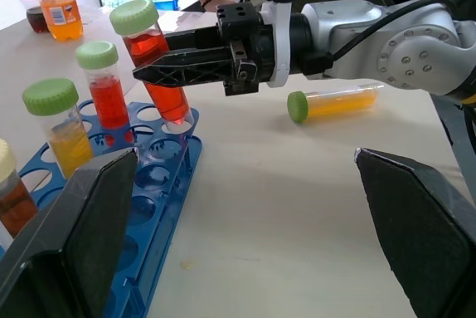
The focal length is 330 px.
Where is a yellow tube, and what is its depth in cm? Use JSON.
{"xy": [332, 103], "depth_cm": 39.0}
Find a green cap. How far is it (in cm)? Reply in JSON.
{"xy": [97, 55], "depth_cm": 23.1}
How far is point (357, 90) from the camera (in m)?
0.40
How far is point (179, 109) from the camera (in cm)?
28.4
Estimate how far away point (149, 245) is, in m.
0.21
